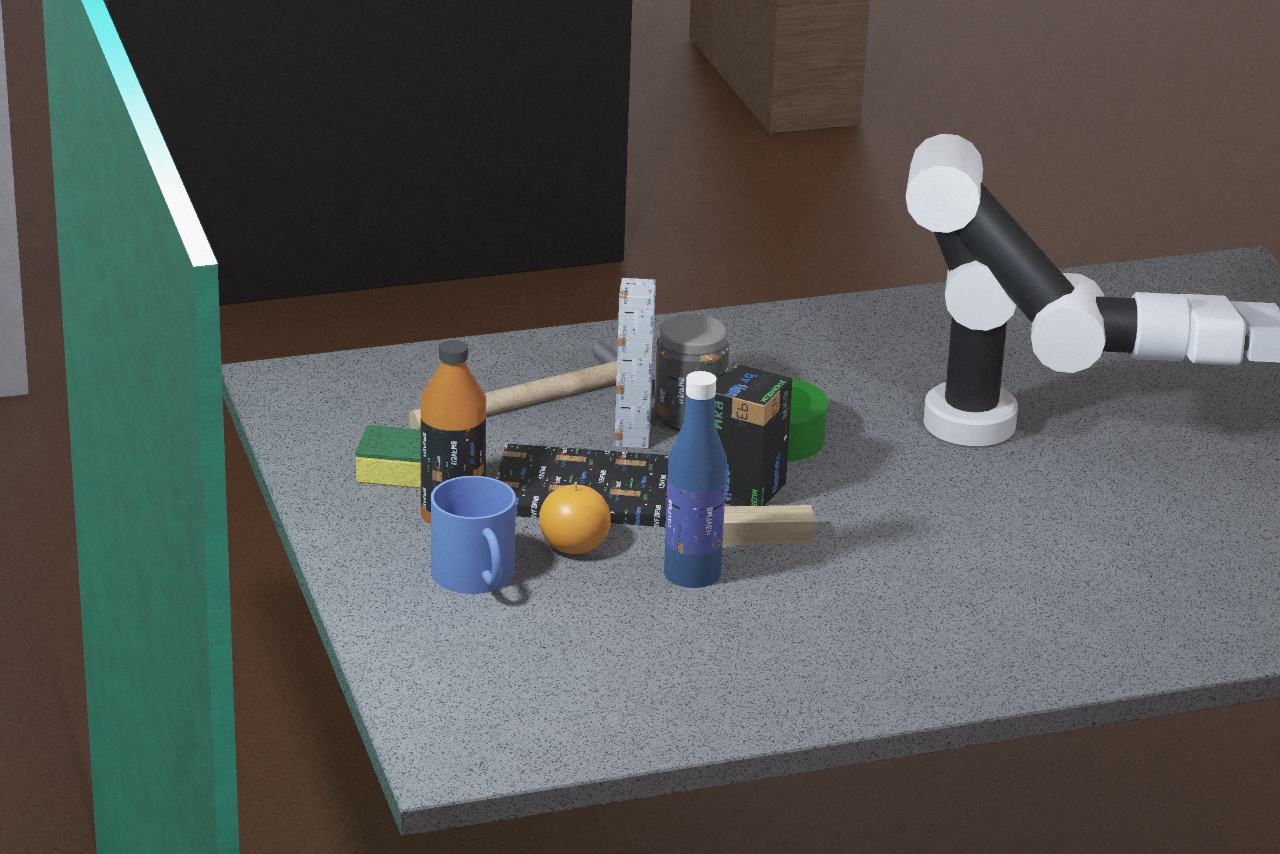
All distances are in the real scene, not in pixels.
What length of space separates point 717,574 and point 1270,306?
2.374 ft

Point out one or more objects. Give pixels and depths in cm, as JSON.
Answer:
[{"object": "mug", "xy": [473, 534], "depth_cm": 324.5}, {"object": "jar", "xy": [683, 357], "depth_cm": 354.6}]

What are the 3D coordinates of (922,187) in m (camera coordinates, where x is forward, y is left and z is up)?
(3.444, -0.306, 0.259)

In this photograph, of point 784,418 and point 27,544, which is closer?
point 784,418

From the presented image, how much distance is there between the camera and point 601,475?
136.76 inches

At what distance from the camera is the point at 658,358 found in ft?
11.719

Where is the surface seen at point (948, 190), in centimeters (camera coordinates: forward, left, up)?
(344.2, -33.3, 25.6)

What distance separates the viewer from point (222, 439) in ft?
8.831

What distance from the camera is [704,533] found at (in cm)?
327.3

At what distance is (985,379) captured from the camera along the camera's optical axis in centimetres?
356.3

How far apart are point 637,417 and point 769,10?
8.268ft

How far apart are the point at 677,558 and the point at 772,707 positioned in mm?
242

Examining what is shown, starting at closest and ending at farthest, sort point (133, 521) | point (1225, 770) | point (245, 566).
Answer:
1. point (133, 521)
2. point (1225, 770)
3. point (245, 566)

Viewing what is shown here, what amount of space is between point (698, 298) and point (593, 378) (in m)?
1.761

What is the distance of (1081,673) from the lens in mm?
3186

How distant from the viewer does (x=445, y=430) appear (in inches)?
131.24

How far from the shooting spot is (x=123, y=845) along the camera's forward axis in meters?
3.670

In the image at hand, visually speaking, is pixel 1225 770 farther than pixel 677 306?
No
